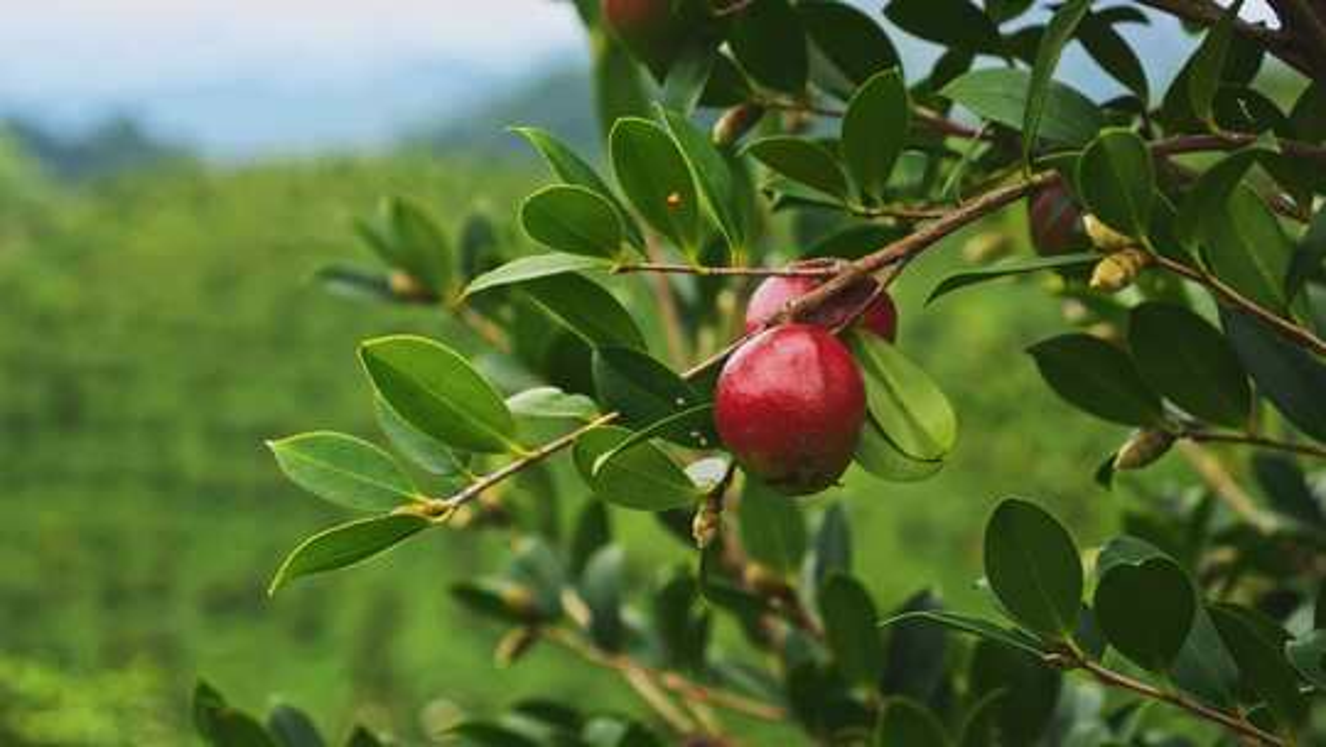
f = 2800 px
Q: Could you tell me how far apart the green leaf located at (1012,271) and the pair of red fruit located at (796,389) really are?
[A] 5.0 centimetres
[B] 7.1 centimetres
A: B
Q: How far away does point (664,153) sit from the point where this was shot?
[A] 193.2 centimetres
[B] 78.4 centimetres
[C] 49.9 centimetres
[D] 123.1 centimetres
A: B
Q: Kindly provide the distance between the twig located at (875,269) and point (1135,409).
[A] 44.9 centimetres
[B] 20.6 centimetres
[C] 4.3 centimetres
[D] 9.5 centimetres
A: B
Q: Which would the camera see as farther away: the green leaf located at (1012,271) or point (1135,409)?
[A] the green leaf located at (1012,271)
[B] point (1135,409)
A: B
